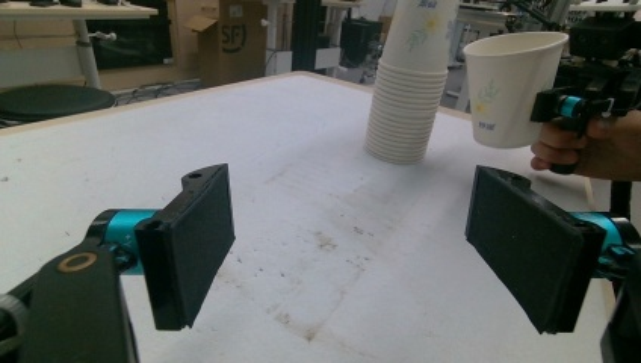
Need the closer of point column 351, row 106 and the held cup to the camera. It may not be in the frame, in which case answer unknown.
the held cup
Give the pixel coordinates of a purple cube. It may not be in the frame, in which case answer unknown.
unknown
